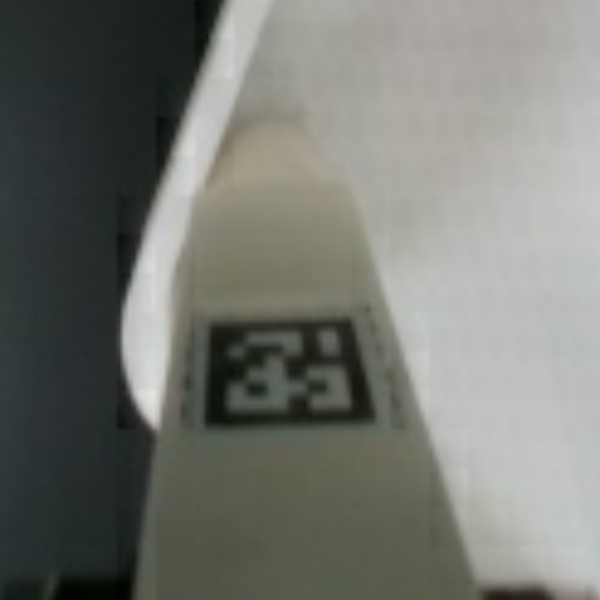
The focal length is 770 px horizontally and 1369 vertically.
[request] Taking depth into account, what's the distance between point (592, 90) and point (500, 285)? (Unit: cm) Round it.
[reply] about 3 cm
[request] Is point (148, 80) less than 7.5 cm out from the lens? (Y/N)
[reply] N
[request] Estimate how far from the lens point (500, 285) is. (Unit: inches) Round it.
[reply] about 7 in
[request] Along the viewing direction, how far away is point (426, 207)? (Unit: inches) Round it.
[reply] about 7 in
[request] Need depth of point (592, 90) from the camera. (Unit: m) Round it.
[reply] about 0.18 m
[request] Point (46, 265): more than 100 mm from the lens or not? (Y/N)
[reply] Y
